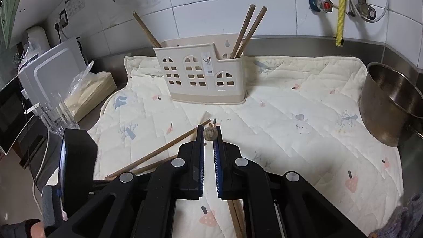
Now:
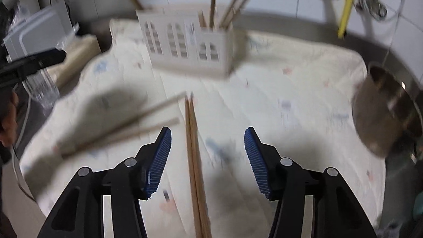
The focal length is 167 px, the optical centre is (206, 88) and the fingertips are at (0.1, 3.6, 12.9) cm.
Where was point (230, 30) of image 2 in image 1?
[242, 57]
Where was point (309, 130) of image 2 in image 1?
[323, 135]
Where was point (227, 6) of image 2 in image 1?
[238, 36]
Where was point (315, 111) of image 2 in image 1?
[326, 117]
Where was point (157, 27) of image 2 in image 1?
[175, 61]
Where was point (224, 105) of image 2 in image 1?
[244, 125]
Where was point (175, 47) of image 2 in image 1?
[194, 78]
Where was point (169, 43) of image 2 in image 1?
[188, 75]
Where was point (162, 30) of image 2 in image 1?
[180, 64]
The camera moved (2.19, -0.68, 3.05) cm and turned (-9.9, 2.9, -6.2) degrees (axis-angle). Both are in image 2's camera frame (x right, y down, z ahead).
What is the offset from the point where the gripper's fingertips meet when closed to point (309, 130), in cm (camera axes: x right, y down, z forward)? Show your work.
Same point in image 1: (323, 135)
Lens distortion: too large to triangulate
Depth ~ 22.5 cm
Right of the camera ~ 16.4 cm
Down from the camera ~ 6.8 cm
Offset = (right, down, depth) - fingertips = (16.4, 6.8, 22.5) - (0.1, 3.6, 12.9) = (16.3, 3.2, 9.6) cm
Between the fingers? no
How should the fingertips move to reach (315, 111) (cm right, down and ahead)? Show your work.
Same point in image 1: (326, 117)
Lens distortion: too large to triangulate
Depth ~ 25.3 cm
Right of the camera ~ 19.8 cm
Down from the camera ~ 4.0 cm
Offset = (right, down, depth) - fingertips = (19.8, 4.0, 25.3) - (0.1, 3.6, 12.9) = (19.7, 0.4, 12.4) cm
Between the fingers? no
